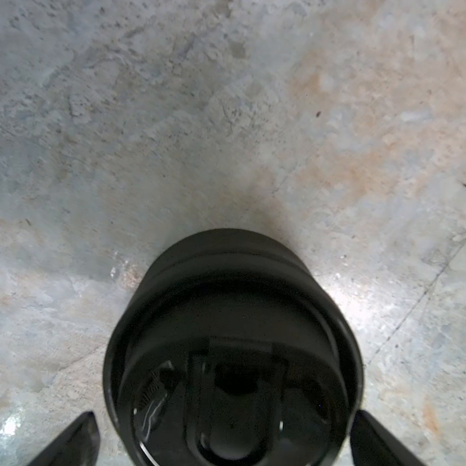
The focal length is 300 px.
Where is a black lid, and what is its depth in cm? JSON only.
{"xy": [234, 359], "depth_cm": 8.3}
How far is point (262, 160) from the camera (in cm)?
12.3
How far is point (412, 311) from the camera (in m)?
0.15
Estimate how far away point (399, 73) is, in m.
0.11
